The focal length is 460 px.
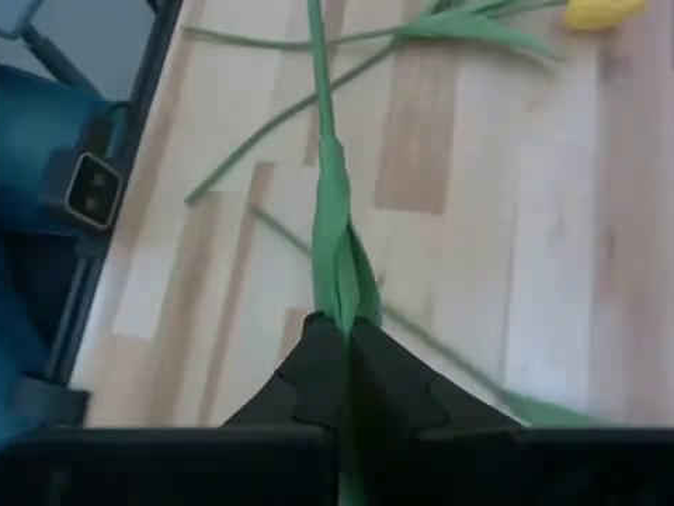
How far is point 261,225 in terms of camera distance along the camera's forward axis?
12.26 inches

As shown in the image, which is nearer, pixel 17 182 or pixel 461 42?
pixel 461 42

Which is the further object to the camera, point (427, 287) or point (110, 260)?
point (110, 260)

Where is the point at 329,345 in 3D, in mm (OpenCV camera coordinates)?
(-2, 18, 88)

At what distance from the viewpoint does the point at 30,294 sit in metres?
0.629

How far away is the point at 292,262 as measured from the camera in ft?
0.988

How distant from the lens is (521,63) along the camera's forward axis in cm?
32.3

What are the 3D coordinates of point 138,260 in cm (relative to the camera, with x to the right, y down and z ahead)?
(-14.2, 0.5, 31.4)

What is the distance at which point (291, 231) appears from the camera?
0.307 m

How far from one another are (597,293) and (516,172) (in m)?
0.087

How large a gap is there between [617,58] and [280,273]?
0.265m

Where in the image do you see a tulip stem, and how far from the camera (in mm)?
(326, 183), 116 mm

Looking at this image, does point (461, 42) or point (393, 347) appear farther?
point (461, 42)

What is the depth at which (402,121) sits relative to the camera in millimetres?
322

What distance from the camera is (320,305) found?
108mm

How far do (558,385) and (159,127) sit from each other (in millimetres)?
323

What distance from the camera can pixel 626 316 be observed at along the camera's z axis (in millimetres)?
271

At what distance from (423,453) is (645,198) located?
29.5cm
